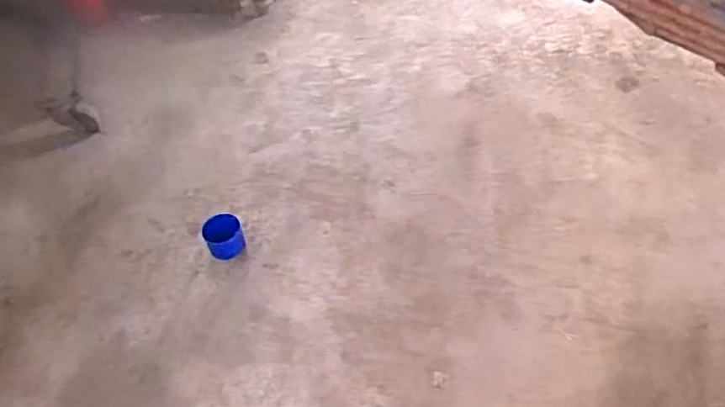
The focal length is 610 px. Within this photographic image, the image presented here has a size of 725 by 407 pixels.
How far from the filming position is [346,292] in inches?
38.36

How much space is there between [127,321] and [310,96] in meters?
0.615

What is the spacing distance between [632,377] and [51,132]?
1135 millimetres

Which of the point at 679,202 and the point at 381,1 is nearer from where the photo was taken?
the point at 679,202

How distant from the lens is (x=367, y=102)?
1.297 m

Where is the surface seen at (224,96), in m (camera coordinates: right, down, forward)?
(-0.308, -0.240, 1.362)

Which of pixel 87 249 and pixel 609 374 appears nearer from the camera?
pixel 609 374

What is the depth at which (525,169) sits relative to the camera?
3.723 feet

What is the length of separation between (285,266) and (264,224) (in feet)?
0.334

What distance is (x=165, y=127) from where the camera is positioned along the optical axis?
1265 millimetres

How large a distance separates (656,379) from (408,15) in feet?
3.645

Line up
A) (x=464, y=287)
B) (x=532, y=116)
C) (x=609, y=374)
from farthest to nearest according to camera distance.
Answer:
(x=532, y=116) → (x=464, y=287) → (x=609, y=374)

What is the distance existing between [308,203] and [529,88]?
57.0 centimetres

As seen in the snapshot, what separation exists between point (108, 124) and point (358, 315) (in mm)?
762

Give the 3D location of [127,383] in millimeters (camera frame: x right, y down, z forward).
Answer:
(-335, 257, 868)

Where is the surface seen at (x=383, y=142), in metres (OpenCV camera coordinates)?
(0.041, -0.121, 1.206)

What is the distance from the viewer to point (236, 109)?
1298 mm

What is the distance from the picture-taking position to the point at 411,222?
1.056 m

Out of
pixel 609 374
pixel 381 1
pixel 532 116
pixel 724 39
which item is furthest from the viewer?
pixel 381 1

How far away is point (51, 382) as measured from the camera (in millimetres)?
900

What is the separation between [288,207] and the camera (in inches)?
43.32

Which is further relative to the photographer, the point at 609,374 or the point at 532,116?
the point at 532,116

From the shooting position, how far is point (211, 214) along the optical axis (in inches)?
42.87
